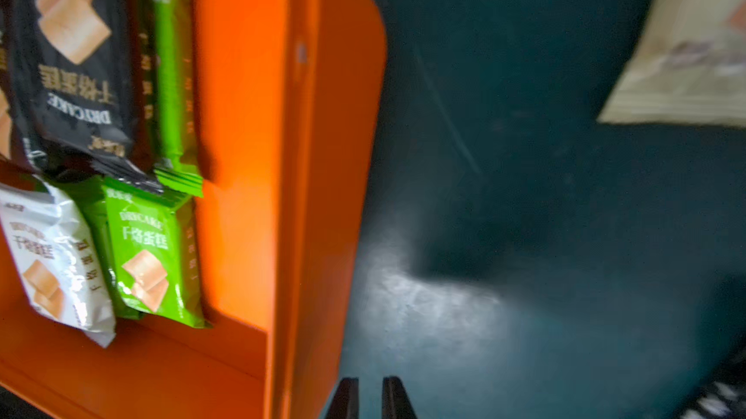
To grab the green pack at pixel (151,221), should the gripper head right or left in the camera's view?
left

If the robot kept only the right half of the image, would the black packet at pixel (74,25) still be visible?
no

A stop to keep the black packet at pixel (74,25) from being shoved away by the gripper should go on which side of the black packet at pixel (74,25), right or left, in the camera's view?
left

